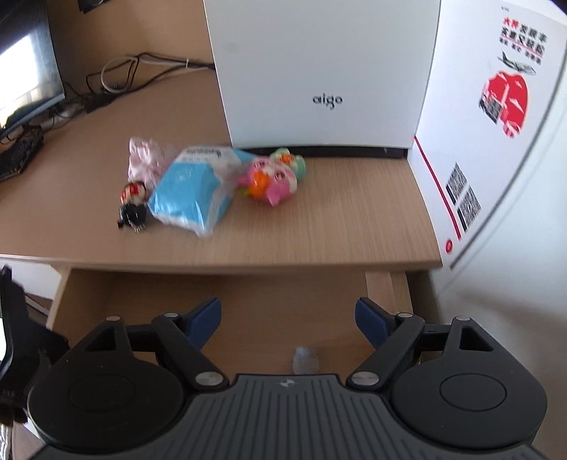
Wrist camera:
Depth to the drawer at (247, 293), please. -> About 332 millimeters from the camera.
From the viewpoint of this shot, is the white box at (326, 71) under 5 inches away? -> Nope
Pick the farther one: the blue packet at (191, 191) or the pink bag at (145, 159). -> It's the pink bag.
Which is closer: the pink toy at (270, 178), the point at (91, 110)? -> It's the pink toy at (270, 178).
